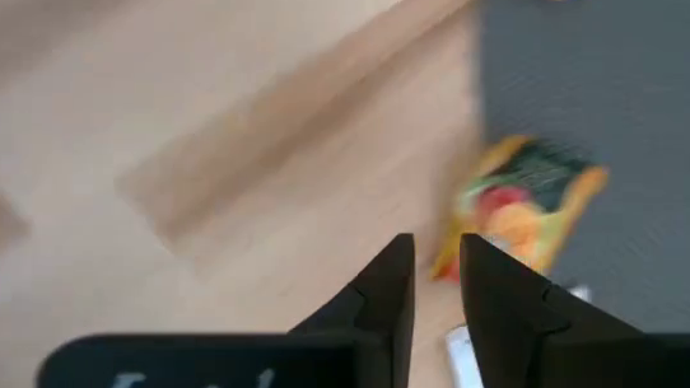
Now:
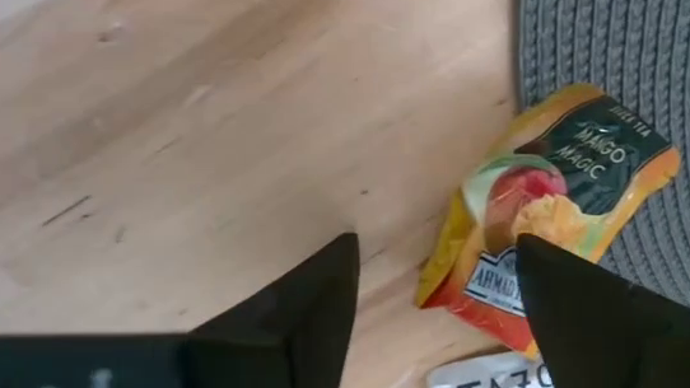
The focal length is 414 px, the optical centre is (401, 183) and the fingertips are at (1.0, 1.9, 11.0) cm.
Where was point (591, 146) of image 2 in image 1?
[534, 171]
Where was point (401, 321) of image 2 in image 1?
[424, 293]
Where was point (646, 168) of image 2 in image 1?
[579, 179]
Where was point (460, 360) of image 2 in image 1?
[465, 325]
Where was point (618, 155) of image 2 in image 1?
[553, 174]
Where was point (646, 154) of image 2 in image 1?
[577, 170]
